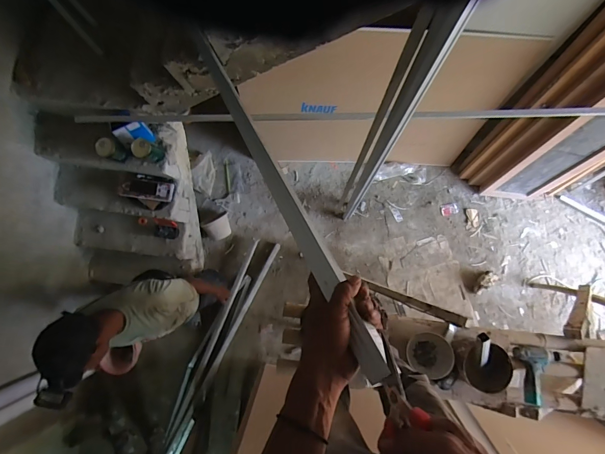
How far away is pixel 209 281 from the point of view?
2.247m

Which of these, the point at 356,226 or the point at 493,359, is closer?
the point at 493,359

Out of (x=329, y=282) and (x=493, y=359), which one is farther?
(x=493, y=359)

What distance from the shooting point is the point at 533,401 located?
121.7 centimetres

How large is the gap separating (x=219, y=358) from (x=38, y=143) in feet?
6.056

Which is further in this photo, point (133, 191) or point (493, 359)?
point (133, 191)

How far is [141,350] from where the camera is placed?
2521mm

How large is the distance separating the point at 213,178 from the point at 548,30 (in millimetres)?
2312

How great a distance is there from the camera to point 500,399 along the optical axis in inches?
49.13

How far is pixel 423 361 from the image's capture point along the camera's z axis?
124.1cm

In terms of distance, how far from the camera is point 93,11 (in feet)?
5.185

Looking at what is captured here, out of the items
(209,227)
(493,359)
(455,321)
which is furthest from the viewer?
(209,227)

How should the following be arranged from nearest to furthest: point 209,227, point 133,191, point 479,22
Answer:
point 479,22 < point 133,191 < point 209,227

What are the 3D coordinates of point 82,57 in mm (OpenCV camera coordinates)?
(-1128, -866, 1702)

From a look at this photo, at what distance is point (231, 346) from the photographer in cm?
259.3

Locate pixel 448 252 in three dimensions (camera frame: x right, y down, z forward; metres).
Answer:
(1.181, 0.209, 2.692)

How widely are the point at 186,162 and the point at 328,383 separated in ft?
6.454

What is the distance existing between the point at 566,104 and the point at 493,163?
71.4 cm

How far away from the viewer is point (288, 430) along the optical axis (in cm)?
34.6

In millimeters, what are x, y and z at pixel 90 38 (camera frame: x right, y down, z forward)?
(-1032, -915, 1613)

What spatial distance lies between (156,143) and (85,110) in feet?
1.166

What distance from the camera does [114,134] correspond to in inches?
68.19

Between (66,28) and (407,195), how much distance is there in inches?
94.78
